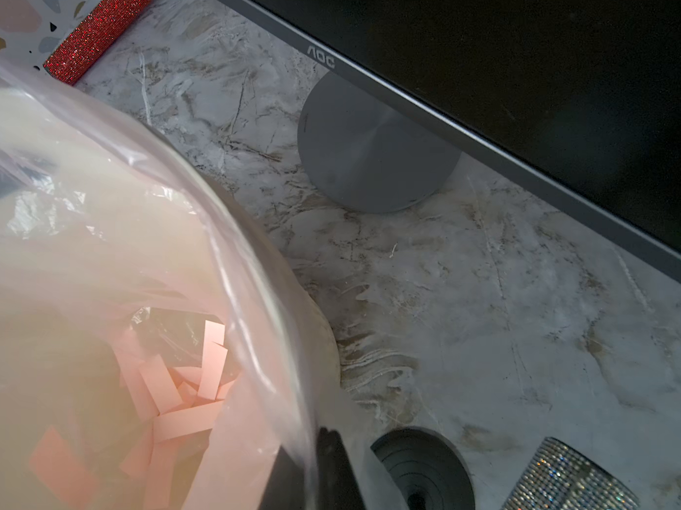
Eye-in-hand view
The camera's distance to point [488, 487] comes out to 0.336m.
When point [641, 221] and point [274, 24] are compared by distance to the camera, the closer is point [641, 221].
The range from the camera to point [312, 75] is 0.441m.
The Euclidean distance from point [488, 487] to point [652, 263] measures 0.263m.
